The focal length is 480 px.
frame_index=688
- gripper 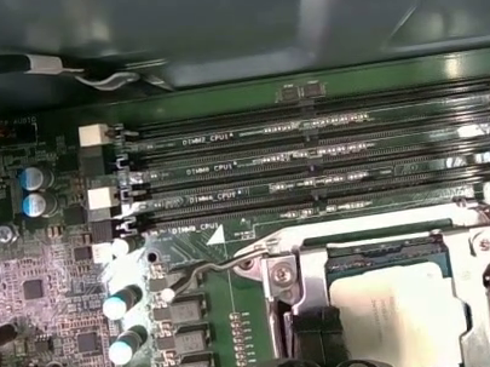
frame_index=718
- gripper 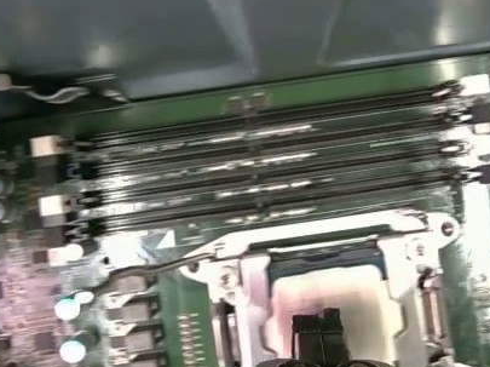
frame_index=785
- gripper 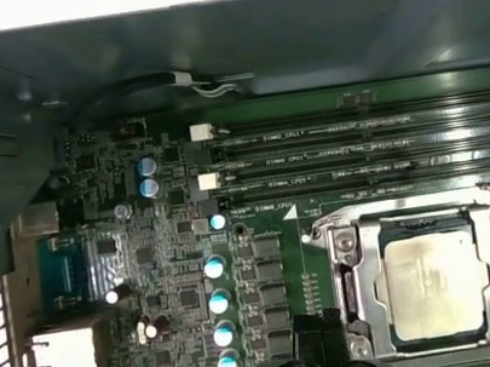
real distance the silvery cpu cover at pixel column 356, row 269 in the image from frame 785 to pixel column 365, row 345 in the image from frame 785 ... 3.2 cm
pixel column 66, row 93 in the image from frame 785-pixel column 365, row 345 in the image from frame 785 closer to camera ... pixel column 66, row 93 in the image from frame 785
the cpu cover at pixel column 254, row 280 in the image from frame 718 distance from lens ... 17.4 cm
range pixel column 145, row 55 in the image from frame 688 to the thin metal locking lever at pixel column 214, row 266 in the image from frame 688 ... 7.5 cm
